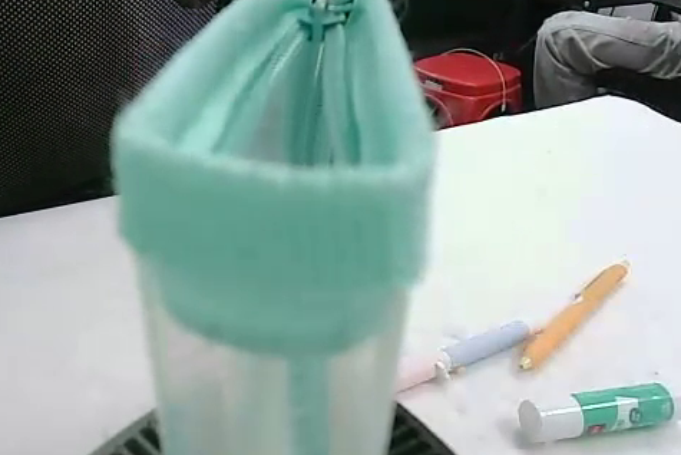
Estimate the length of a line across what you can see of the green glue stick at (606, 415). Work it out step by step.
Actual span ≈ 2.0 cm
Edges: (603, 390), (609, 432)
Span in pixels = √((609 - 603)² + (432 - 390)²) = 42 px
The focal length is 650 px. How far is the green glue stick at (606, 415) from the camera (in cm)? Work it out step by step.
Distance from the camera = focal length · actual span / span in pixels = 650 · 2.0 / 42 = 31.0 cm
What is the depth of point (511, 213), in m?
0.488
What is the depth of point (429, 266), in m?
0.424
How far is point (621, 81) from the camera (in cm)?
150.5
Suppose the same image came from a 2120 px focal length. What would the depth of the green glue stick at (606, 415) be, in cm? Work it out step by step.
Distance from the camera = focal length · actual span / span in pixels = 2120 · 2.0 / 42 = 101.0 cm
